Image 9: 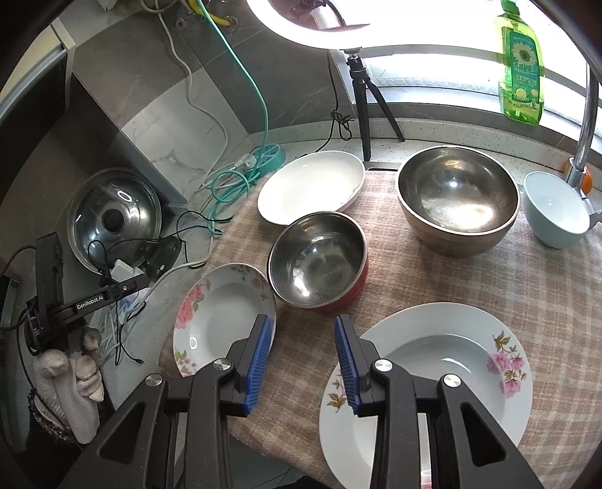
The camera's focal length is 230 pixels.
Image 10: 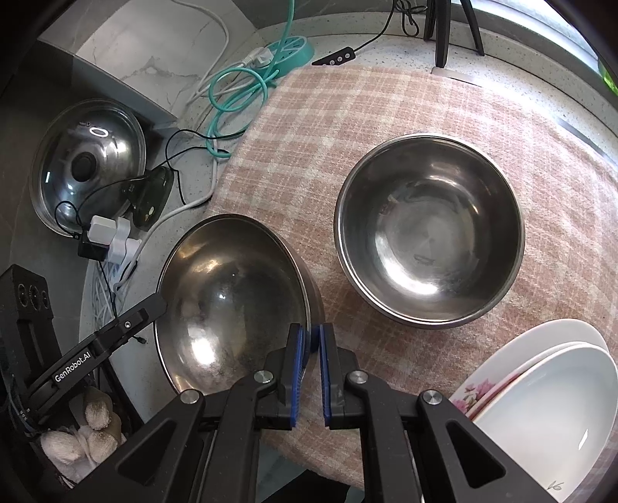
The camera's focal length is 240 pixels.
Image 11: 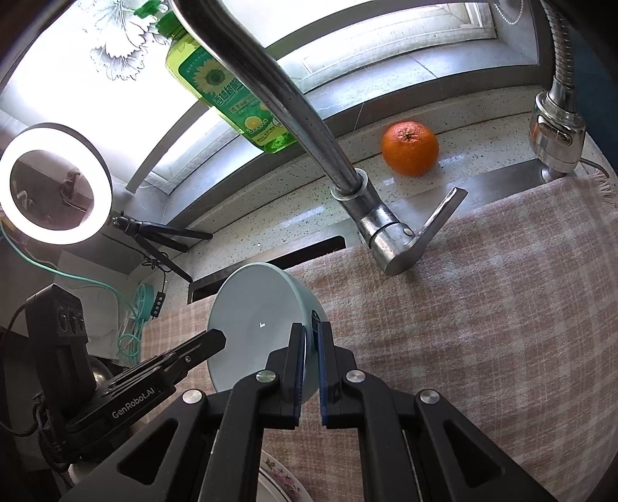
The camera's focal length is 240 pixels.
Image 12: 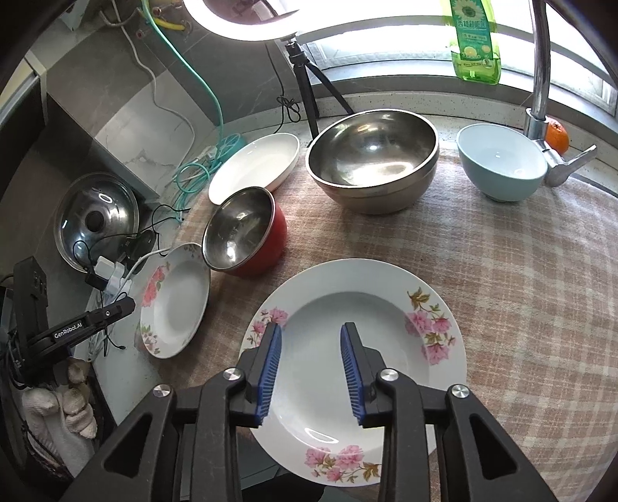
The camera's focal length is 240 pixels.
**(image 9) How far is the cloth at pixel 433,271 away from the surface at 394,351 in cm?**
10.2

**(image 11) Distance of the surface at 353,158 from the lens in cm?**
32.4

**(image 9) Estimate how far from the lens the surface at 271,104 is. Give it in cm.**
51.0

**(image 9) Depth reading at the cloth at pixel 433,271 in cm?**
23.0

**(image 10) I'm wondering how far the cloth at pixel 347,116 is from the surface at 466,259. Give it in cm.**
17.7

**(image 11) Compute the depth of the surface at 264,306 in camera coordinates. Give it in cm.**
17.6

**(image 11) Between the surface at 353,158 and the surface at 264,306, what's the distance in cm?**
26.2

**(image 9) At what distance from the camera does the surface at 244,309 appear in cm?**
30.8

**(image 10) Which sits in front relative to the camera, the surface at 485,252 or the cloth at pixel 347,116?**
surface at 485,252

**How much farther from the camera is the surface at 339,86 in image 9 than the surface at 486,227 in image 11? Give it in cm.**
20.6

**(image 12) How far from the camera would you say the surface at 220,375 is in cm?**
7.6

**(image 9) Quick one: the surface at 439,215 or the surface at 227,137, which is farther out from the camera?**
surface at 227,137

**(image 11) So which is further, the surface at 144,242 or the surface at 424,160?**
surface at 144,242

